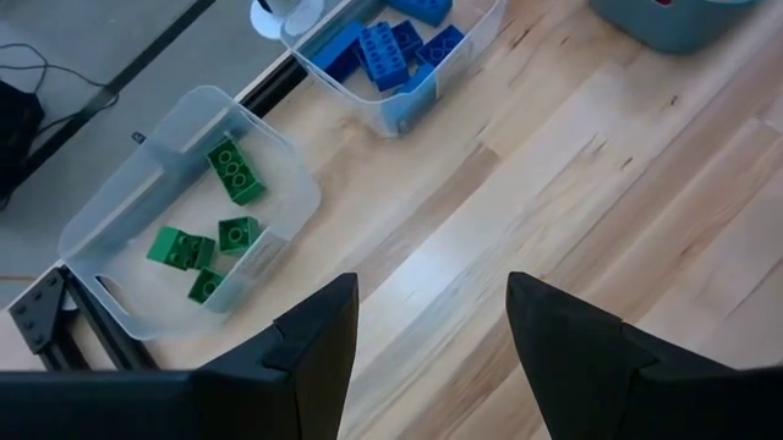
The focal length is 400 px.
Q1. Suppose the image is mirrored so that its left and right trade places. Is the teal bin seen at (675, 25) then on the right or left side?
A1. left

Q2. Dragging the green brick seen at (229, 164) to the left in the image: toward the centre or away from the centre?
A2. away from the centre

